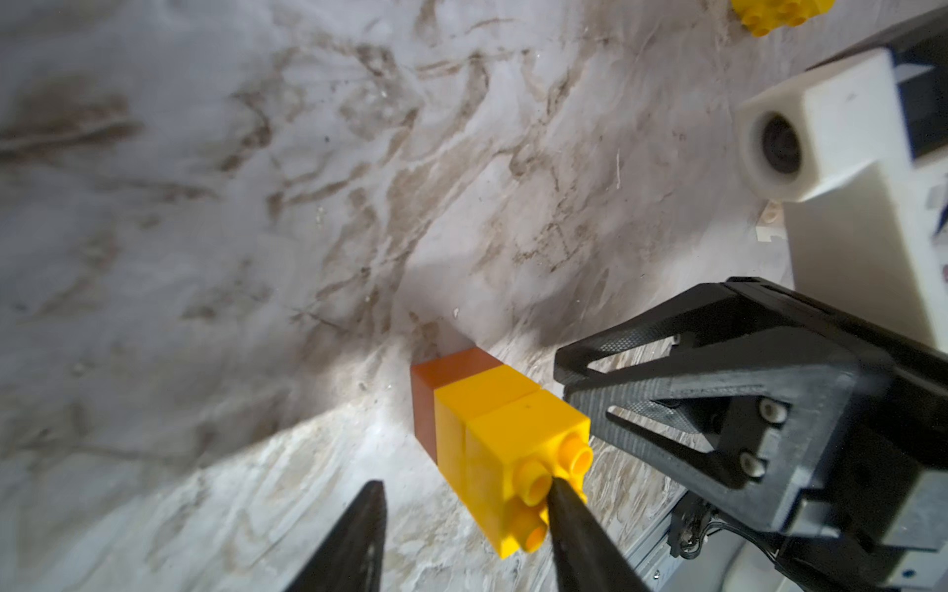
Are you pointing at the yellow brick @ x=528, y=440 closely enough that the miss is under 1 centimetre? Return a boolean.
False
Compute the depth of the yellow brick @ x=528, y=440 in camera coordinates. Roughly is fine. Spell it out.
Nine centimetres
